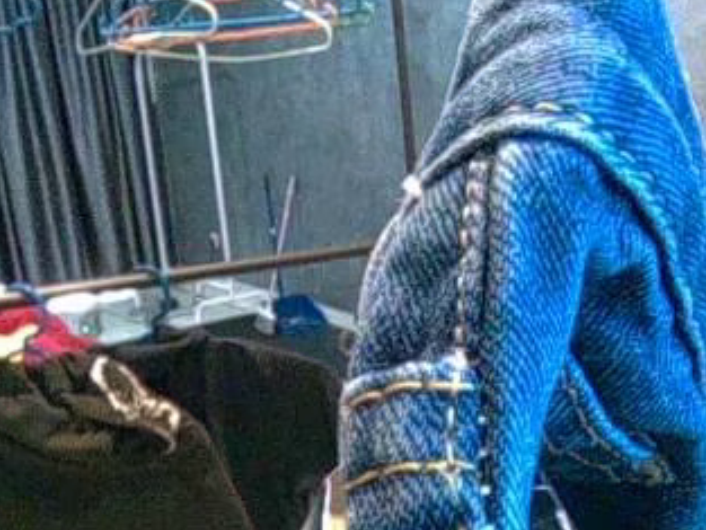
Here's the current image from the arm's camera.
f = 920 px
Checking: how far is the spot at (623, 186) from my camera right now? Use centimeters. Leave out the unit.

8.7

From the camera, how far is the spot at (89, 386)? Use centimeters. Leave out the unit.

85.3

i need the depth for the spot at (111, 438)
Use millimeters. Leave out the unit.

825

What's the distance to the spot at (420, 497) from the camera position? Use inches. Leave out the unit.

2.7

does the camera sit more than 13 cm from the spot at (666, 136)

no

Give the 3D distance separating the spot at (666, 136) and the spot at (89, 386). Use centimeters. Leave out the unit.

81.7

